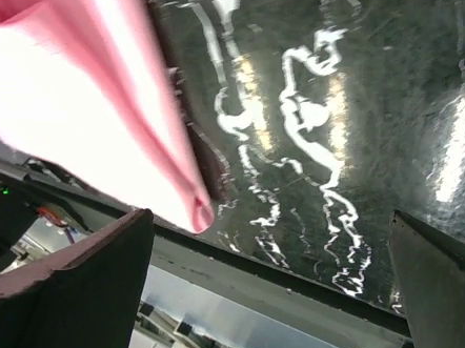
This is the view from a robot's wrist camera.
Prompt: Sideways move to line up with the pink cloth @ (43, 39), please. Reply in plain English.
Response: Looks like 9.5 cm to the left.

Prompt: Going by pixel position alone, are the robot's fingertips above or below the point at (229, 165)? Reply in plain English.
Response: The robot's fingertips appear below the point at (229, 165) in the picture.

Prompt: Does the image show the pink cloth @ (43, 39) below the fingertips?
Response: No.

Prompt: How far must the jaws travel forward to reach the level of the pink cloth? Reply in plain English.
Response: 7.1 cm forward.

